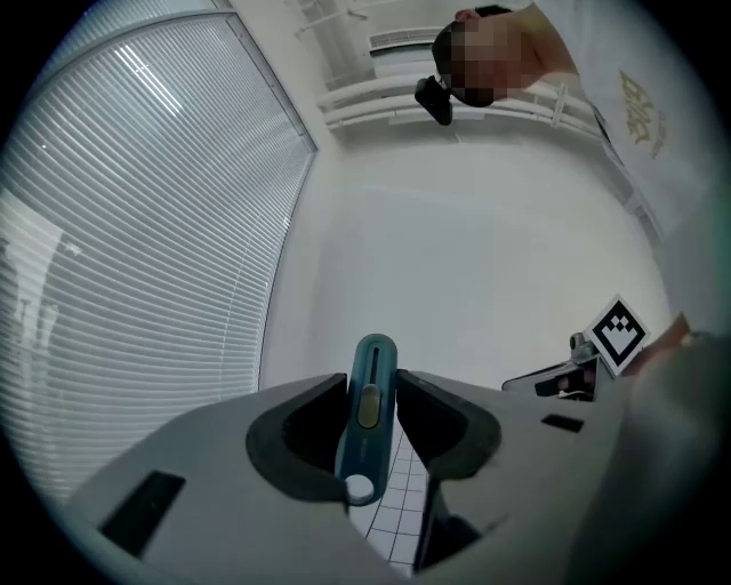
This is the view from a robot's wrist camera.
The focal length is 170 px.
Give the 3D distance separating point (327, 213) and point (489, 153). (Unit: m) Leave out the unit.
1.390

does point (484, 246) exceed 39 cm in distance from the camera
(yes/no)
Yes.

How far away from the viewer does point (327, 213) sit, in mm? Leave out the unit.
1120

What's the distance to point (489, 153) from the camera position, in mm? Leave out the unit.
989

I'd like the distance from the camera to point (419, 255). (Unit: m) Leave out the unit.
0.869

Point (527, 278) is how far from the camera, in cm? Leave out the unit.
68.0

